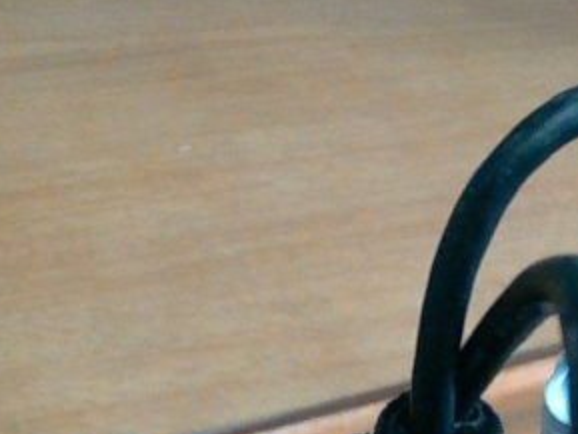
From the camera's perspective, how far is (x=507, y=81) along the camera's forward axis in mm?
491

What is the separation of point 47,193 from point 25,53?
0.456 feet

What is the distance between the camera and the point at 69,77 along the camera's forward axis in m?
0.44

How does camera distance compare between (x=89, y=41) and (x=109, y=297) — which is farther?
(x=89, y=41)

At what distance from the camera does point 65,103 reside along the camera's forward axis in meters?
0.42

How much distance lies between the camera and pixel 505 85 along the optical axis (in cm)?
48.8

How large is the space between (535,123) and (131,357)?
224 mm

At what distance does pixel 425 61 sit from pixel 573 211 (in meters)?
0.16

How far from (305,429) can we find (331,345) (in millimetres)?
39

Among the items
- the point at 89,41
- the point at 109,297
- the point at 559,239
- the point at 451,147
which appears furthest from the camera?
the point at 89,41

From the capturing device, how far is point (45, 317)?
0.958ft

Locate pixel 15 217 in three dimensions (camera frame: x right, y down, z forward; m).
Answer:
(-0.114, 0.001, 0.339)

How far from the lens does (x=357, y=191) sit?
378 mm

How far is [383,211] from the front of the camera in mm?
368

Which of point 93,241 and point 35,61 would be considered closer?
point 93,241

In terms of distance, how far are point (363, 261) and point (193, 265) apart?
0.232 ft

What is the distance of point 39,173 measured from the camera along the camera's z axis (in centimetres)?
36.8

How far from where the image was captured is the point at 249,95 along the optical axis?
44.6cm

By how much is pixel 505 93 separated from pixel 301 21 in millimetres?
143

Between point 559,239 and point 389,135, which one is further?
point 389,135

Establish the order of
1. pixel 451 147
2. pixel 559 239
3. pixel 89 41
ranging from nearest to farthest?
pixel 559 239
pixel 451 147
pixel 89 41

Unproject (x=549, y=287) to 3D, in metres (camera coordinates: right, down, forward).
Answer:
(0.021, 0.006, 0.063)

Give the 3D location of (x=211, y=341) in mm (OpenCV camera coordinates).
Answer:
(-28, 45, 289)
